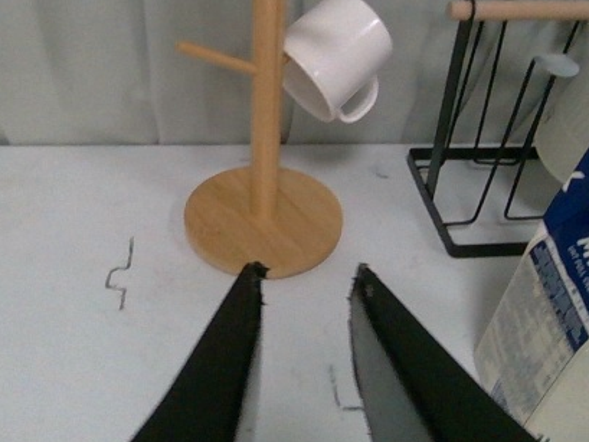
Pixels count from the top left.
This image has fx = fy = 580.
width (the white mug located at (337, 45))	8 cm
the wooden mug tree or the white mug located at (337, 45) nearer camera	the white mug
